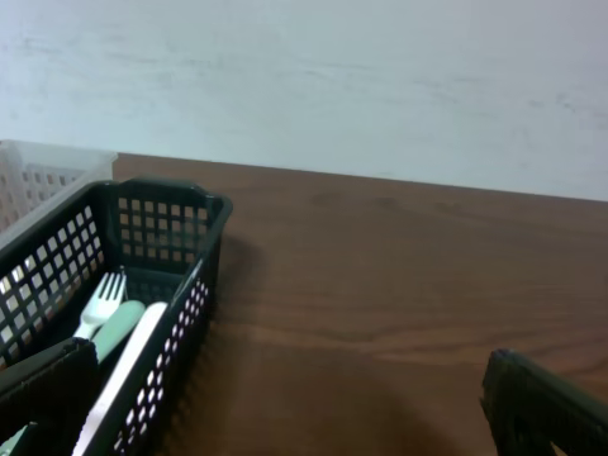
Would the gripper still be short of the black basket at column 141, row 226 after advancing 60 centimetres in the direction it points?
[A] No [B] Yes
=> A
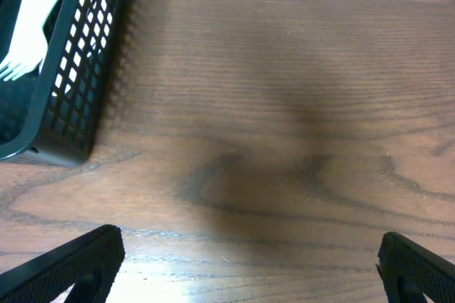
Would the gripper still be short of the fork at column 27, row 51 after advancing 33 centimetres in the direction it points?
[A] No [B] Yes
=> A
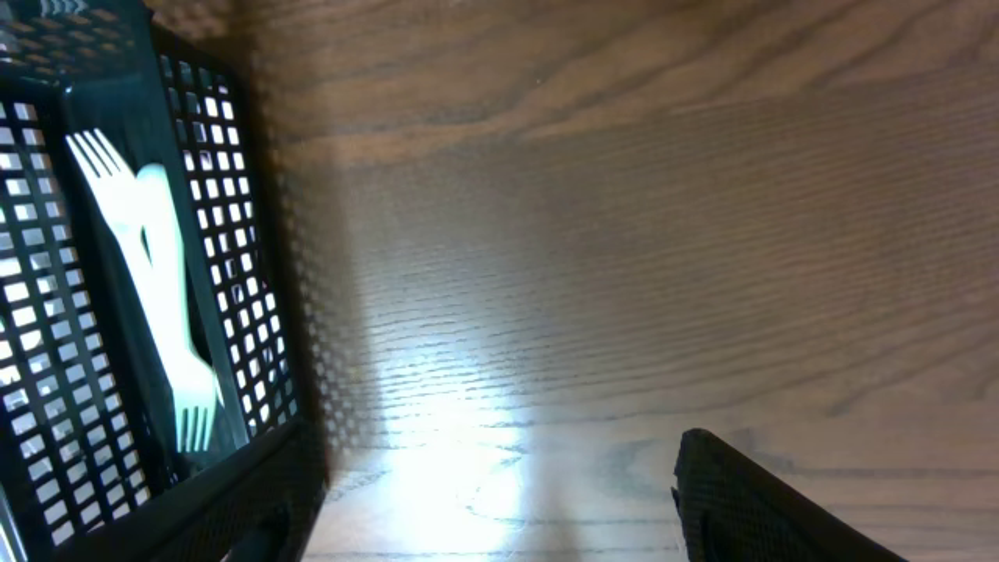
Would the gripper still be short of the fork at column 133, row 197 after advancing 30 centimetres in the direction it points?
[A] No [B] Yes
=> A
